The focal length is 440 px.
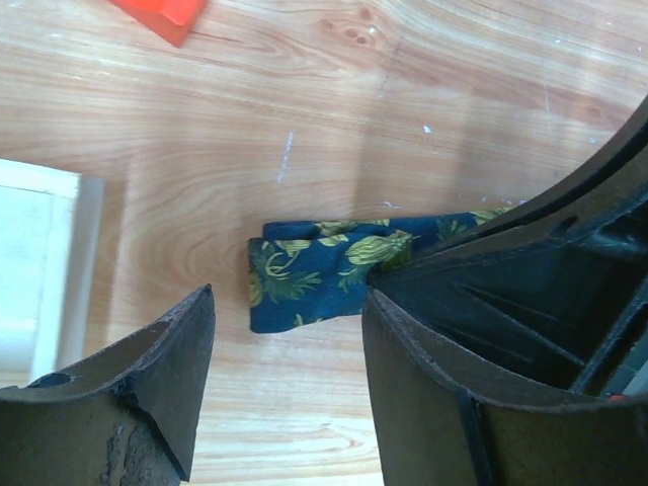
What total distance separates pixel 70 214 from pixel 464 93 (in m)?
0.182

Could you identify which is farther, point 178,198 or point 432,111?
point 432,111

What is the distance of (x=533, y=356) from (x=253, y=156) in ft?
0.431

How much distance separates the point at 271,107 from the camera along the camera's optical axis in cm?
18.4

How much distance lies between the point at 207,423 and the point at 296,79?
0.507 ft

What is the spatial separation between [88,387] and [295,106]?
14.8 centimetres

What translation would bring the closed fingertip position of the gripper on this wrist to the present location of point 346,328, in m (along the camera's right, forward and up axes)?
(0.023, 0.059, -0.021)

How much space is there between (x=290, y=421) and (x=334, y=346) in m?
0.041

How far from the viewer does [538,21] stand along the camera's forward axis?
227 mm

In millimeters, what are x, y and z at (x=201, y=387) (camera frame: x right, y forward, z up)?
(-35, 124, -42)

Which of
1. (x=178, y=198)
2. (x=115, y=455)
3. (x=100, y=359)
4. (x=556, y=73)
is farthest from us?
(x=556, y=73)

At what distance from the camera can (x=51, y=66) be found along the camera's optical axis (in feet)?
0.503

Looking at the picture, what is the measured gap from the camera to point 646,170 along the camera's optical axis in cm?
11.6

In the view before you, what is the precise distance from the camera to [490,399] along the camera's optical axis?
0.207 ft

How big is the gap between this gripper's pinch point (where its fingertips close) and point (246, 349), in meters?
0.056

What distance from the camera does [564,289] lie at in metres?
0.146

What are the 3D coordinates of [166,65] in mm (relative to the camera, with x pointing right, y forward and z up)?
(-62, 168, 70)

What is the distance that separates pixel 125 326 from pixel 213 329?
0.056 metres

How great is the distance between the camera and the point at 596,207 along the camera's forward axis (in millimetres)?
127

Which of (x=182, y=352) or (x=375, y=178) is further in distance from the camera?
(x=375, y=178)

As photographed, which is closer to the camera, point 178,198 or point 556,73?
point 178,198

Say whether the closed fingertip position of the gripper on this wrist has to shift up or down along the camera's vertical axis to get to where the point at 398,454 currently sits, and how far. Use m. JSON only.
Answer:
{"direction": "down", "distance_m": 0.029}

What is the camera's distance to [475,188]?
0.738 feet

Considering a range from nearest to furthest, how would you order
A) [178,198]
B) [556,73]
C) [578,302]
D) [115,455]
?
1. [115,455]
2. [578,302]
3. [178,198]
4. [556,73]

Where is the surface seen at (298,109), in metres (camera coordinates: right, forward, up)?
(-0.012, 0.188, 0.057)

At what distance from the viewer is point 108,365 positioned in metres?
0.080

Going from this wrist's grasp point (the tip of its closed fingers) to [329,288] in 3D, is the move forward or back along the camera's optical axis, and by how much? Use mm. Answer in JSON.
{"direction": "forward", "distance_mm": 26}
